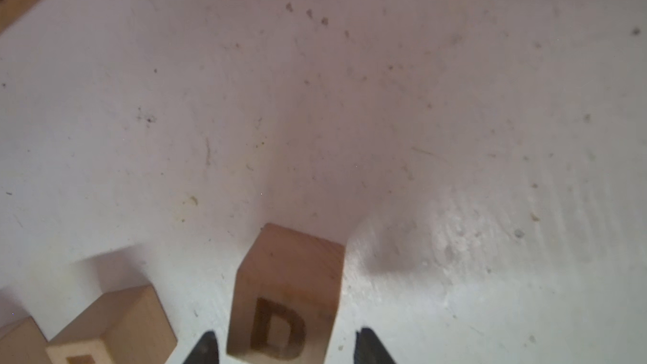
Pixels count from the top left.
<question>The small light-wood cube located at x=110, y=351 within 160 mm of the fingers' ends?
A) Yes
B) No</question>
<answer>A)</answer>
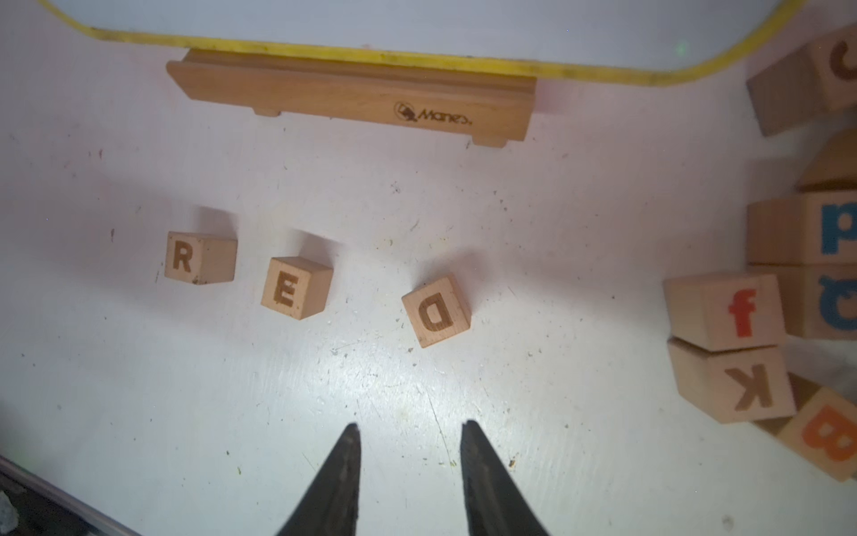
<question>The wooden stand located at x=450, y=101 within 300 mm of the fingers' ends?
A) No
B) Yes</question>
<answer>B)</answer>
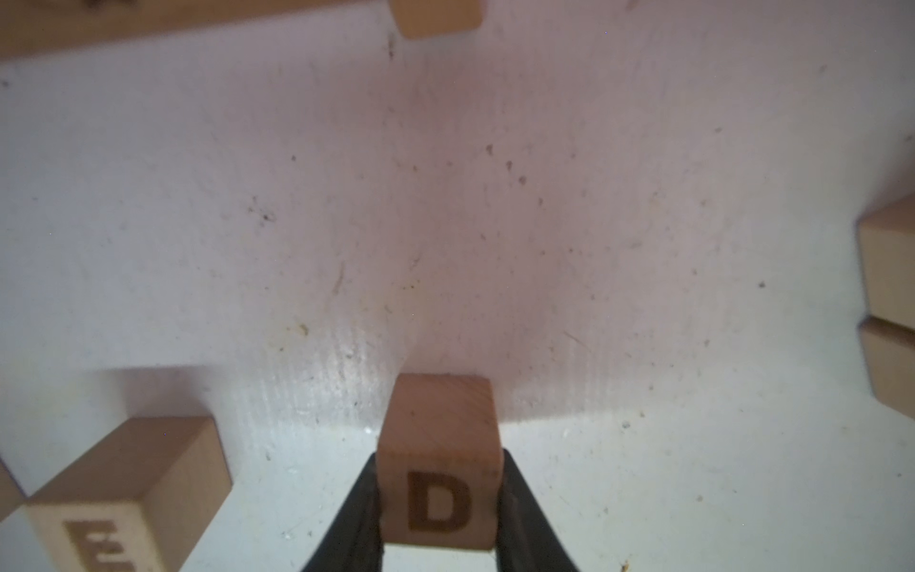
<question>The small light-wood cube located at x=122, y=515 within 200 mm of the fingers' ends?
A) No
B) Yes</question>
<answer>B)</answer>
